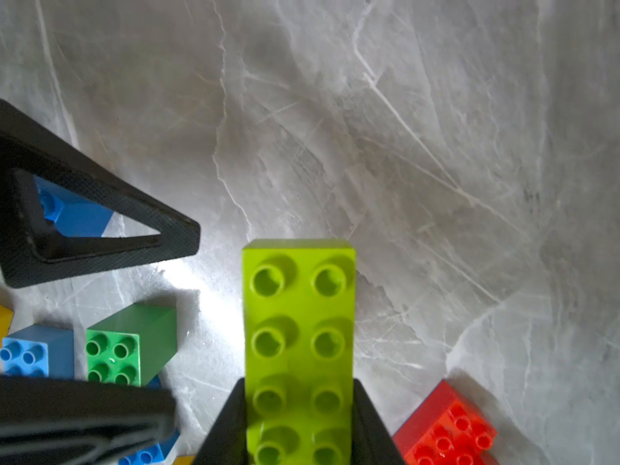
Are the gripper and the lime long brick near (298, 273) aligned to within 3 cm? no
